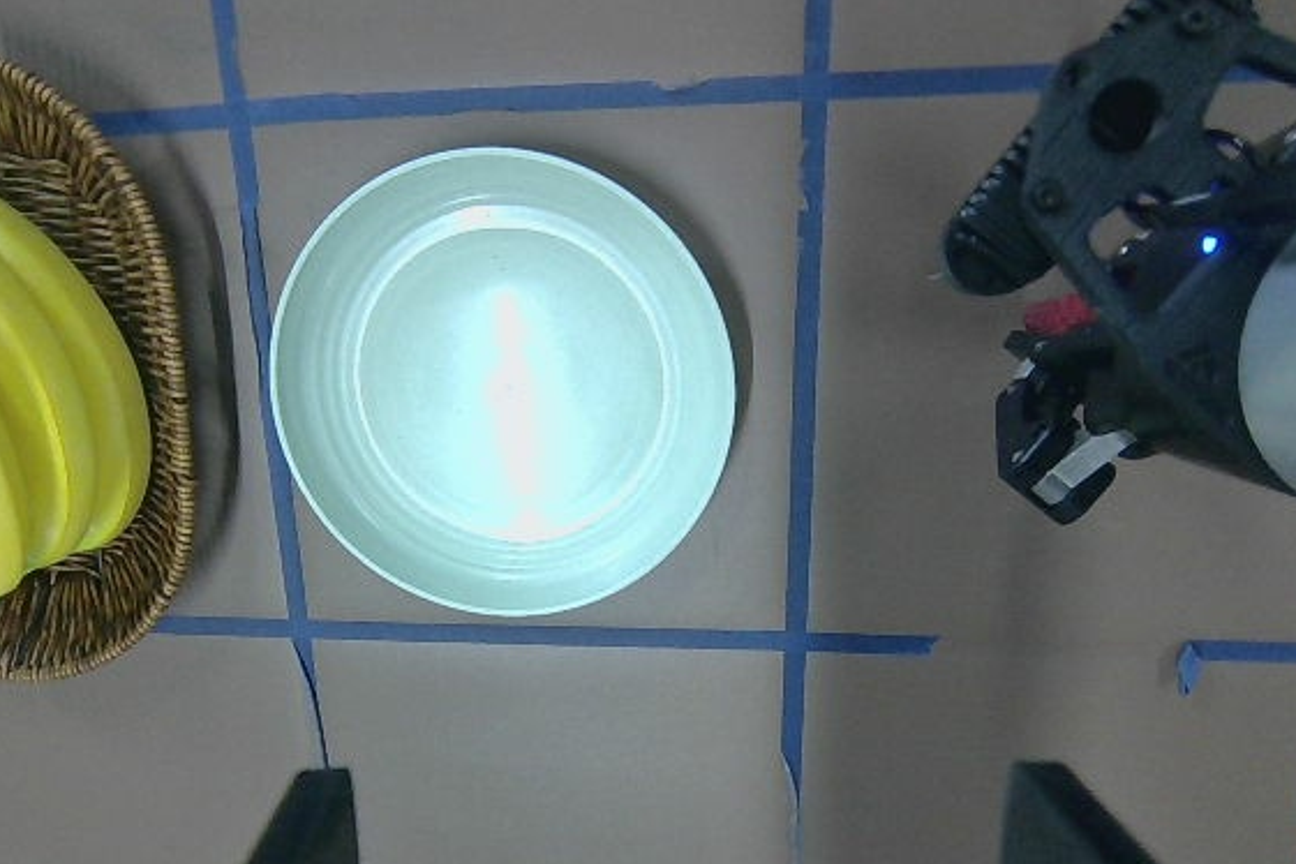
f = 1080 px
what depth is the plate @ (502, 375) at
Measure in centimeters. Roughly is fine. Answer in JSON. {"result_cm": 47}
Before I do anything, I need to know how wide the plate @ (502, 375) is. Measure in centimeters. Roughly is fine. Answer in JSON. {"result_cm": 20}
